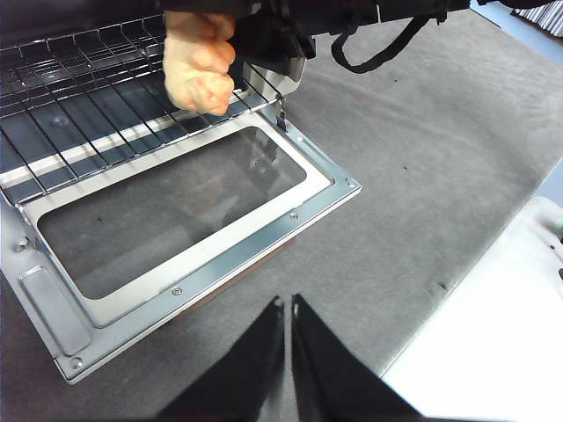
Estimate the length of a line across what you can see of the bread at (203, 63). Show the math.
Actual span ≈ 4.9 cm
Edges: (163, 62), (231, 64)
Apparent span = sqrt((231 - 163)^2 + (64 - 62)^2) = 68 px
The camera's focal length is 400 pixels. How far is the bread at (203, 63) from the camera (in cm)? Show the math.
Depth = focal length * actual span / apparent span = 400 * 4.9 / 68 = 28.8 cm
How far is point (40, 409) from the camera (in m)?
0.268
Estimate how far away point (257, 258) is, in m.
0.323
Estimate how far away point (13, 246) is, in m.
0.286
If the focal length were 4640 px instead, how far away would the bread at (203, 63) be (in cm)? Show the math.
Depth = focal length * actual span / apparent span = 4640 * 4.9 / 68 = 334.4 cm
